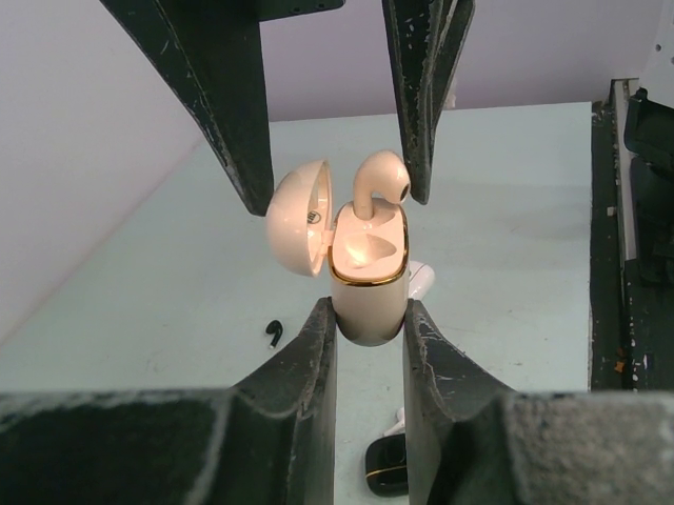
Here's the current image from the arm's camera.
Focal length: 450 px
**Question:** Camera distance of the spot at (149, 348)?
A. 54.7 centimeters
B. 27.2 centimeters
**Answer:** A

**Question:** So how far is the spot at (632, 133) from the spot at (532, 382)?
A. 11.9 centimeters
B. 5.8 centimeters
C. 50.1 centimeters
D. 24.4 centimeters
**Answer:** D

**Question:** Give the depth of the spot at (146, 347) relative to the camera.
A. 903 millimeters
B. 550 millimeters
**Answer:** B

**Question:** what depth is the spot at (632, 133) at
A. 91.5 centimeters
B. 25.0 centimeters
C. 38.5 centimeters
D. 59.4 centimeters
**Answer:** C

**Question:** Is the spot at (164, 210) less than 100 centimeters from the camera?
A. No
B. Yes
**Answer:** B

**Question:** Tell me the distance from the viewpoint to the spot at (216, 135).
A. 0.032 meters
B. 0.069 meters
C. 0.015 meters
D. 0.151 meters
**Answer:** D

